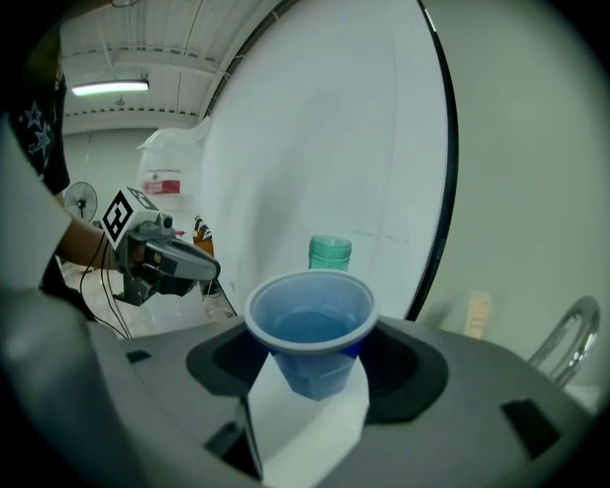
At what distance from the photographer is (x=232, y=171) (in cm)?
84.1

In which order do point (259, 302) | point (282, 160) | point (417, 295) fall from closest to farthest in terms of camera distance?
point (259, 302), point (417, 295), point (282, 160)

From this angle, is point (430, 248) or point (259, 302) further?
point (430, 248)

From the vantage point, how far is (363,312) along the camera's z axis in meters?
0.084

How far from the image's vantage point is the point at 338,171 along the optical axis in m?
0.317

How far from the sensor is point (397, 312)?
0.256 metres

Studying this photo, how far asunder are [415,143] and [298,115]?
37.2cm

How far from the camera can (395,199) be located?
0.779ft

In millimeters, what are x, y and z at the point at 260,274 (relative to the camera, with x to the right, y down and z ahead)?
(-209, 145, 673)

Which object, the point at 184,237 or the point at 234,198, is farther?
the point at 234,198

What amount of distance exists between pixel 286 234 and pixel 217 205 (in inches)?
41.02

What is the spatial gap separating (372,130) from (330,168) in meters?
0.128

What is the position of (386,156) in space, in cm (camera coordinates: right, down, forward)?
(15.6, -16.8, 23.4)

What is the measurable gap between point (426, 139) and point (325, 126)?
9.79 inches

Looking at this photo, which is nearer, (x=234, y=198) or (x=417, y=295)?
(x=417, y=295)

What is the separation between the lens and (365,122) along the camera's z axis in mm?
248

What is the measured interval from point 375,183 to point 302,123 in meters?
0.309

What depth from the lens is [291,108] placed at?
1.314 feet

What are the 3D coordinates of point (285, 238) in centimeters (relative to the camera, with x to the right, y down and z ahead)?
(-6.4, -1.8, 49.3)

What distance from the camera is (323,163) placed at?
0.345 m

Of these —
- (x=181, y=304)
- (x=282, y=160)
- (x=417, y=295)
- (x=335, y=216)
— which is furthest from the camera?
(x=181, y=304)

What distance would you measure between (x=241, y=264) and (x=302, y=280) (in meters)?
0.839

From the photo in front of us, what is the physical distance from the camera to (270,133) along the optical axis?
0.505m
